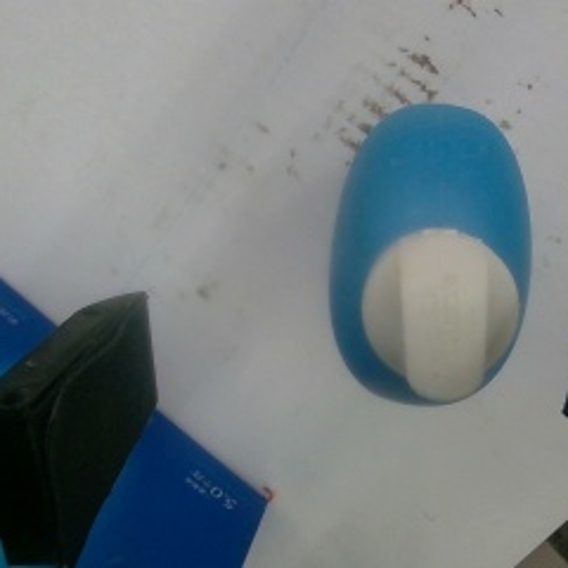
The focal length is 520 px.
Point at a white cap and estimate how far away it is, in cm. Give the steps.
Position in the image: (443, 311)
Edges: (381, 254), (494, 359)
Size in the image = √((494 - 381)² + (359 - 254)²) = 154 px
Real size ≈ 3.2 cm
Distance from the camera = focal length × real size / size in the image = 520 × 3.2 / 154 = 10.8 cm
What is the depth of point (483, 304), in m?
0.102
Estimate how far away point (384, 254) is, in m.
0.114
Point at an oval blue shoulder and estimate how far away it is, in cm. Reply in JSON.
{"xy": [434, 176], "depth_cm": 12.4}
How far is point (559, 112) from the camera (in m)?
0.271
